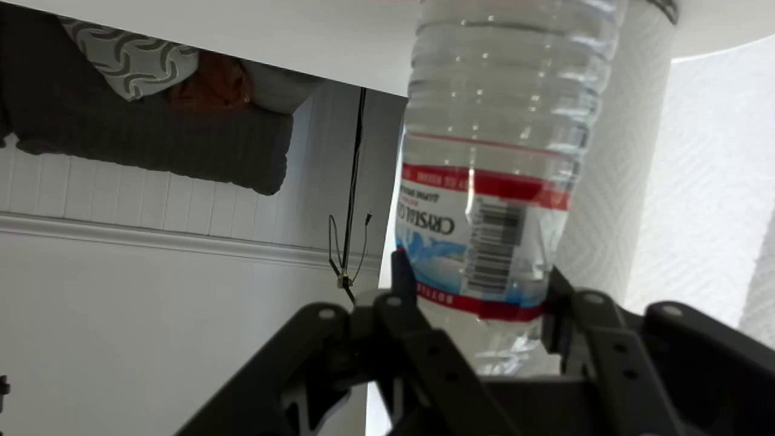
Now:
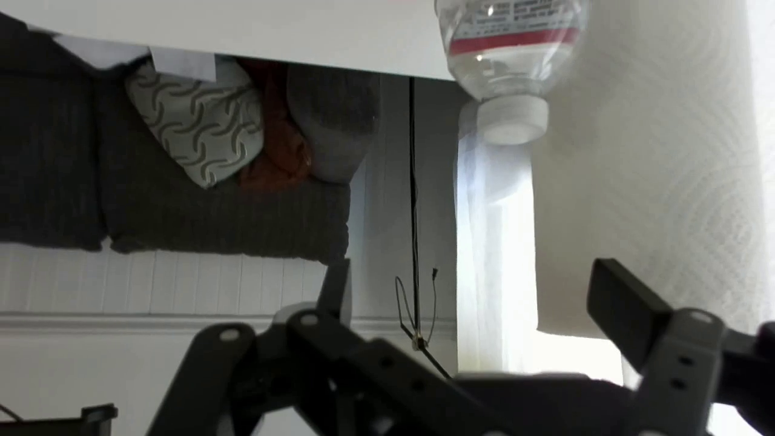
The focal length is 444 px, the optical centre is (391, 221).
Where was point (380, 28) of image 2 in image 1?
[318, 48]
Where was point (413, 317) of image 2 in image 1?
[341, 254]
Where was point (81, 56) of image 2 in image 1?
out of view
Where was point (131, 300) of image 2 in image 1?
[42, 203]
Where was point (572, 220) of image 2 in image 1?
hidden
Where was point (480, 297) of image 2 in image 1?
hidden
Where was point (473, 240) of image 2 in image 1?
hidden
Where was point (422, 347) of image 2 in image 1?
[346, 286]
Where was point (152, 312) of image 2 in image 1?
[67, 218]
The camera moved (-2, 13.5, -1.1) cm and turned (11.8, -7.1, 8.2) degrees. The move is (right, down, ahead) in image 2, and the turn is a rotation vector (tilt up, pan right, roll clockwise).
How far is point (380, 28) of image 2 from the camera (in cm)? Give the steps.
Same point in image 1: (318, 48)
Lens distortion: small
Without the rotation = (318, 48) rotated by (-11.8, 7.1, -8.2) degrees = (360, 156)
Parallax in y = 156 − 28 = 128 px
Pixels from centre = 156 − 221 = -65 px
Depth = (focal length × move down − pixels from centre × move ahead) ÷ parallax = (444 × 13.5 − (-65) × (-1.1)) ÷ 128 = (5994 − 71.5) ÷ 128 = 5922.5 ÷ 128 = 46.3 cm
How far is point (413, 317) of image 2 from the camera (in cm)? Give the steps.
Same point in image 1: (341, 254)
Lens distortion: small
Without the rotation = (341, 254) rotated by (-11.8, 7.1, -8.2) degrees = (407, 351)
Parallax in y = 351 − 317 = 34 px
Pixels from centre = 351 − 221 = 130 px
Depth = (focal length × move down − pixels from centre × move ahead) ÷ parallax = (444 × 13.5 − 130 × (-1.1)) ÷ 34 = (5994 − (-143)) ÷ 34 = 6137 ÷ 34 = 180.5 cm
